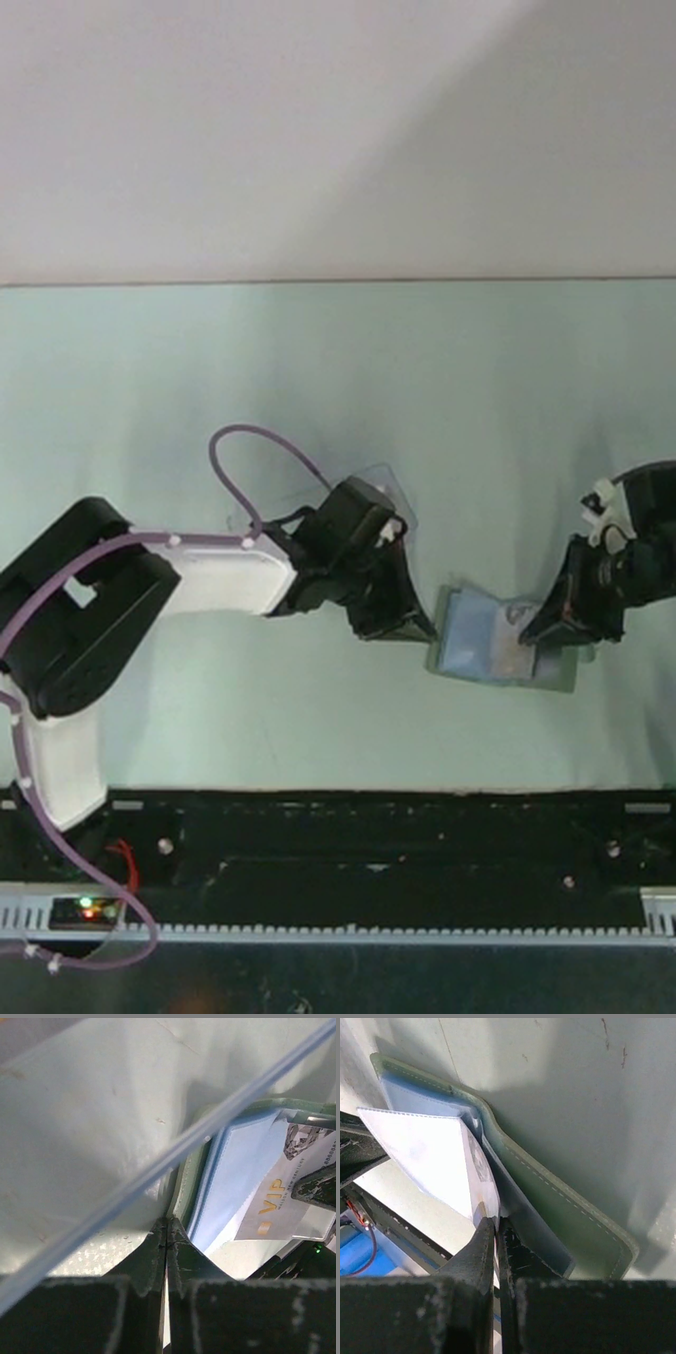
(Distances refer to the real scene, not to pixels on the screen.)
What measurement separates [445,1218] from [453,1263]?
0.176 m

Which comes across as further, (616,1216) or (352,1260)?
(352,1260)

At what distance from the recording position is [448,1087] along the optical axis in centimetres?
13.2

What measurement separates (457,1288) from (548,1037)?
7.8 centimetres

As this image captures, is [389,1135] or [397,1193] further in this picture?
[397,1193]

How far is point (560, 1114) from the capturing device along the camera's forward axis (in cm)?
10.3

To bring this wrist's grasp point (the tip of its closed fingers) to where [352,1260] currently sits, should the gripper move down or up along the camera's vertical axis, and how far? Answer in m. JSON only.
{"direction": "down", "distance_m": 0.171}

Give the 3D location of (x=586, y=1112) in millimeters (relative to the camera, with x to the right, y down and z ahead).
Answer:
(24, -23, 95)

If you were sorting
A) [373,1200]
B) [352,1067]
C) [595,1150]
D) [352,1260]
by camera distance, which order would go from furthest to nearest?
[352,1260] > [373,1200] > [352,1067] > [595,1150]

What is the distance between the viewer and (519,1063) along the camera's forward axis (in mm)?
101

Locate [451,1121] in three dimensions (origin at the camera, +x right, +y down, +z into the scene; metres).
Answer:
(-0.023, -0.027, 0.124)

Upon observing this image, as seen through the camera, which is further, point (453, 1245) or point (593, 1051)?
point (453, 1245)

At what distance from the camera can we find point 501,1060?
105 millimetres

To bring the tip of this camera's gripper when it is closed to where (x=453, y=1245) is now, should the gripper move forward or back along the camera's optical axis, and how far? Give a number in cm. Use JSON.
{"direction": "forward", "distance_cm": 14.7}

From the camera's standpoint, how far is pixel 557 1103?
0.101 meters

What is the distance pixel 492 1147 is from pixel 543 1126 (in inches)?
1.11

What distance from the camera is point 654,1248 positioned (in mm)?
112

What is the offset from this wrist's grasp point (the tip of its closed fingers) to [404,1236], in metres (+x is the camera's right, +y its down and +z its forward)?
(-0.148, 0.056, 0.288)

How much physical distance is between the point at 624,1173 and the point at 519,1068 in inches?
1.95

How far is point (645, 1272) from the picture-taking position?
123 mm

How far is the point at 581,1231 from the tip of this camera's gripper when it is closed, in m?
0.041

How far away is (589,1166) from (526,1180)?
0.032 metres

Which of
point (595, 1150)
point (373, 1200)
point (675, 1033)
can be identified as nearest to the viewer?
point (675, 1033)

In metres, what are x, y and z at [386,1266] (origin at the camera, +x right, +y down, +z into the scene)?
(-0.293, 0.195, 0.713)

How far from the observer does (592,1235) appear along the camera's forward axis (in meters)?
0.127

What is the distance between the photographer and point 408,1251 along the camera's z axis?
18.54 inches
